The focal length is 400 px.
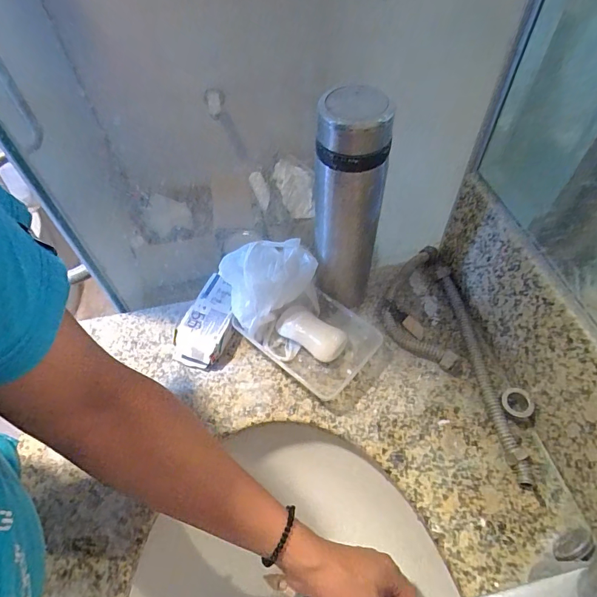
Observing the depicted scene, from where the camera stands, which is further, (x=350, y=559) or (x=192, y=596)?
(x=192, y=596)

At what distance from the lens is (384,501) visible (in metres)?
0.49

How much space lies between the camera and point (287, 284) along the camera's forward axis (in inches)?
19.66

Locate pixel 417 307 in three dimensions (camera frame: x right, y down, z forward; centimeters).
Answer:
(16.5, 1.3, 55.6)

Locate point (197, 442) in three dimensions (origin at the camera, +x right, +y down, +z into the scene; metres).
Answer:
(-0.094, 0.134, 0.371)

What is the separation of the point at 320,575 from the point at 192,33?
744 mm

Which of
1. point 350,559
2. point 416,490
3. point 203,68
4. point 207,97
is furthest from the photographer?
point 207,97

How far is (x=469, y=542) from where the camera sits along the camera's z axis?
396mm

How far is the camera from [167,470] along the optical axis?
13.83 inches

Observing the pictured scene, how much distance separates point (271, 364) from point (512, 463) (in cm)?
29.2

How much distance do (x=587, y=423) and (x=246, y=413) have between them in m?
0.35

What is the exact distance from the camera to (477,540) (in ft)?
1.30

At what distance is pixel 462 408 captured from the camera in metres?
0.47

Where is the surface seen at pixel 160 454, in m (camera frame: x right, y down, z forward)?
(-0.121, 0.136, 0.349)

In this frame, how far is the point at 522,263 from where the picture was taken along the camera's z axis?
0.42 m

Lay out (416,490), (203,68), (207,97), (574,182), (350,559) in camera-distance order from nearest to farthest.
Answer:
(350,559) → (416,490) → (574,182) → (203,68) → (207,97)

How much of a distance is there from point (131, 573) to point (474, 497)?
0.36 meters

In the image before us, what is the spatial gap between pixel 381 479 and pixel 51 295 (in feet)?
1.36

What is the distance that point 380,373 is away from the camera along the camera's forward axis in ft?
1.65

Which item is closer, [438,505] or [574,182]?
[438,505]

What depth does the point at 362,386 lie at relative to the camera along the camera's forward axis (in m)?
0.49

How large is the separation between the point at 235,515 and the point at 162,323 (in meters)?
0.29

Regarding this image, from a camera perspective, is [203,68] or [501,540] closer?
[501,540]
